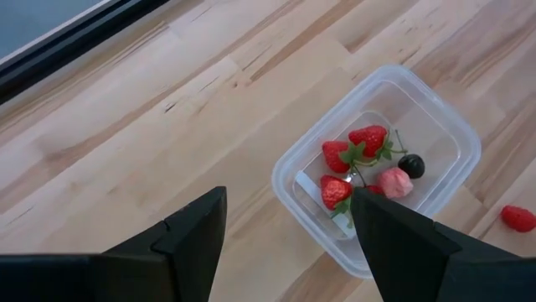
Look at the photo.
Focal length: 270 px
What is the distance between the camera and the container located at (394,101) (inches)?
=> Its depth is about 12.0 in.
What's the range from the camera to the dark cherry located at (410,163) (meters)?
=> Somewhere near 0.268 m.
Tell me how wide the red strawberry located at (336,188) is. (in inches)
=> The red strawberry located at (336,188): about 0.9 in.
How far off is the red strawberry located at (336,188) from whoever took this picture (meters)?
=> 0.249 m or so.
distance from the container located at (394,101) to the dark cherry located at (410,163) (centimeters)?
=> roughly 7.7 cm
